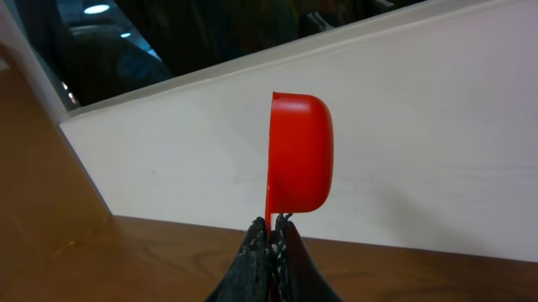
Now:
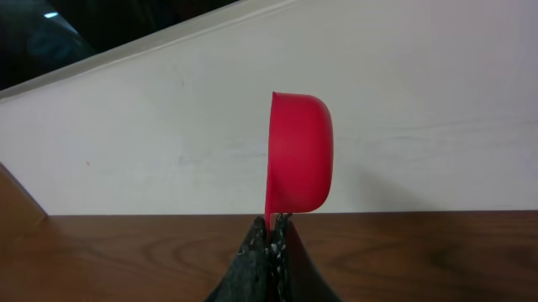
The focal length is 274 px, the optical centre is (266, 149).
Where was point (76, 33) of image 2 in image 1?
[158, 59]
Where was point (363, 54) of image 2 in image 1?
[429, 92]
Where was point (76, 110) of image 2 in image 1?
[150, 125]
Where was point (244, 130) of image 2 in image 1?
hidden
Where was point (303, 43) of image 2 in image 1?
[368, 78]
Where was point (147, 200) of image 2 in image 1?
[201, 211]
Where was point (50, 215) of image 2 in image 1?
[113, 214]
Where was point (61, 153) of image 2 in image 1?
[132, 161]
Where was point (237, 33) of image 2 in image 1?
[304, 67]
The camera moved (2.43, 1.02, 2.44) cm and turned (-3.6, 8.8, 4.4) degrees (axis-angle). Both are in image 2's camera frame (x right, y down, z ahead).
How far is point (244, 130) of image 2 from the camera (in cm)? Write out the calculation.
Same point in image 1: hidden, so can't triangulate
Depth ≈ 46.4 cm
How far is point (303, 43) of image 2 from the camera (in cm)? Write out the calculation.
Same point in image 1: (368, 78)
Lens distortion: small
Without the rotation = (368, 78) rotated by (3.6, -8.8, -4.4) degrees = (318, 57)
Shift in x = 318 - 303 = 15 px
Pixels from centre = 318 - 266 = 52 px
Depth = (focal length × move right - pixels from centre × move ahead) / shift = (274 × 2.43 - 52 × 2.44) / 15 = (665.82 - 126.88) / 15 = 538.94 / 15 = 35.9 cm
